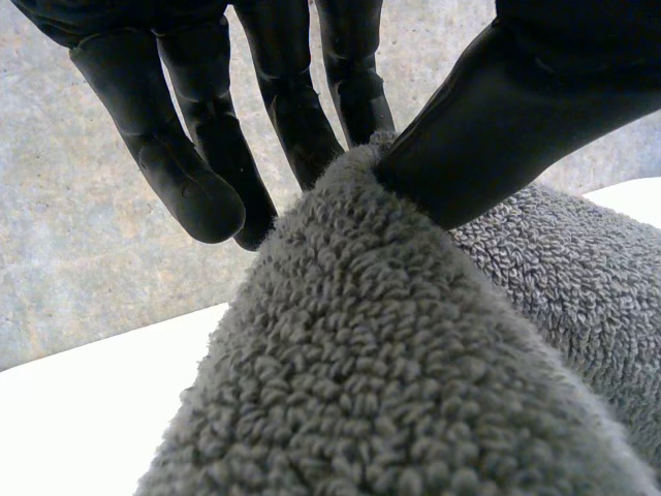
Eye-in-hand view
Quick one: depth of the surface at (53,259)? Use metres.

0.554 m.

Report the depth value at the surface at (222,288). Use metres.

0.629 m.

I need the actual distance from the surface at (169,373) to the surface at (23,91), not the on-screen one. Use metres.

0.404 m.

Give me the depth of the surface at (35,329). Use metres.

0.563 m.

